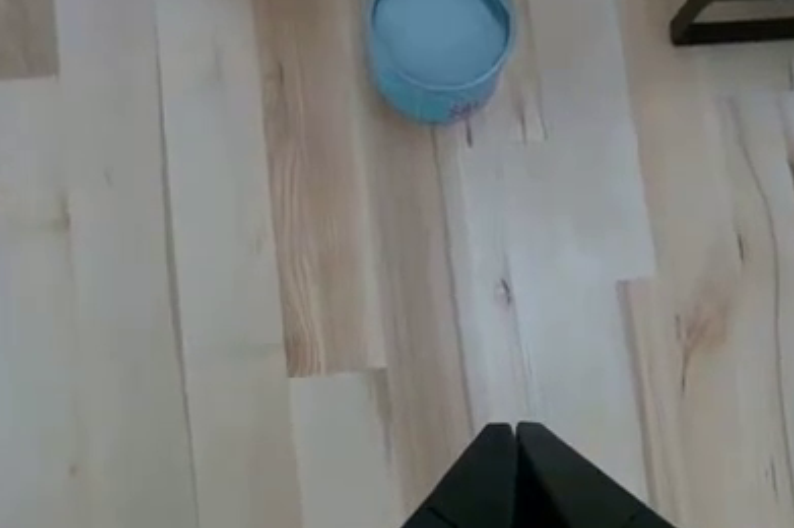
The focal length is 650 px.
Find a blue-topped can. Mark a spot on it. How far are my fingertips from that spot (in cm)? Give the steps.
Where the fingertips would meet: pixel (513, 451), depth ~ 10.9 cm
Blue-topped can: pixel (439, 15), depth ~ 28.8 cm
Ahead = object depth - fingertip depth = 28.8 - 10.9 = 17.9 cm
Right of the fingertips ~ -1.5 cm
Down from the fingertips ~ -16.3 cm
Total distance = sqrt(ahead**2 + right**2 + down**2) = sqrt(17.9**2 + (-1.5)**2 + (-16.3)**2) = 24.3 cm
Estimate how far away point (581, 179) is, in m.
0.325
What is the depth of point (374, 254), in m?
0.311
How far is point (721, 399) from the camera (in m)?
0.315
